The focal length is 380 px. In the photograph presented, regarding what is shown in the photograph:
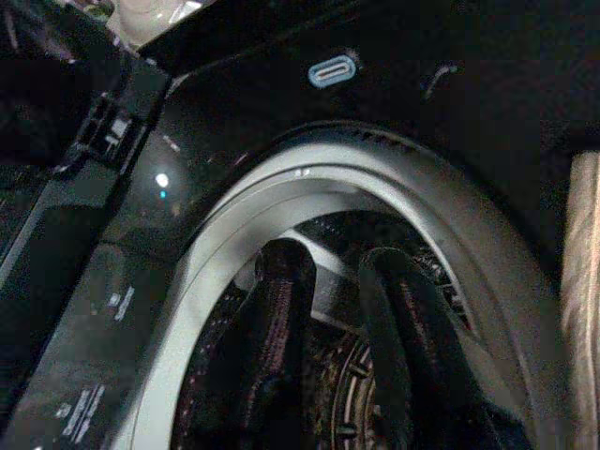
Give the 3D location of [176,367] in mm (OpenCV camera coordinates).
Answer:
(-154, 175, 464)

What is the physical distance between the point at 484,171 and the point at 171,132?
0.302 m

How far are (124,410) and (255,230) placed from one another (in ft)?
0.831

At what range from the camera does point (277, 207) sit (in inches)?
14.32

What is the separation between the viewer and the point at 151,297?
0.436m

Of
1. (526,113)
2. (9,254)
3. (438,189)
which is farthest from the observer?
(9,254)

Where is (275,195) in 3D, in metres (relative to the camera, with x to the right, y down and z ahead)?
(-0.026, -0.027, 0.356)

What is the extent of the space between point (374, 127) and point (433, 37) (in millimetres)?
74

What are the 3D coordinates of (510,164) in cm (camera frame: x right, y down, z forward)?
(10.3, -3.0, 18.9)

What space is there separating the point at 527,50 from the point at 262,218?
0.866 ft

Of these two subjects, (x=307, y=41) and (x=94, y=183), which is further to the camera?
(x=94, y=183)

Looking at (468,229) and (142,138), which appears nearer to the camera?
(468,229)

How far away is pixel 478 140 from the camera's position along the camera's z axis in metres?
0.204

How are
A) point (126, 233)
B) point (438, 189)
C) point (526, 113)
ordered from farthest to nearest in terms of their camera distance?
point (126, 233) > point (438, 189) > point (526, 113)

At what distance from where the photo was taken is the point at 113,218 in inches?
15.44

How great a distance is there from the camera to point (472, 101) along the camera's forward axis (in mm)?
200

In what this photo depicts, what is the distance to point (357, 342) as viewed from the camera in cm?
48.3

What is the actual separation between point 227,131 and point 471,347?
33.3 cm

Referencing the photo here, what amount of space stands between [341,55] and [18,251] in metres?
0.307

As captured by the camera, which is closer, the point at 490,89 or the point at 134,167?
the point at 490,89

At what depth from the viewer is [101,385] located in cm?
39.8

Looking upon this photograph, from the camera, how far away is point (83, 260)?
0.372 m

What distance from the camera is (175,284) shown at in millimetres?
455
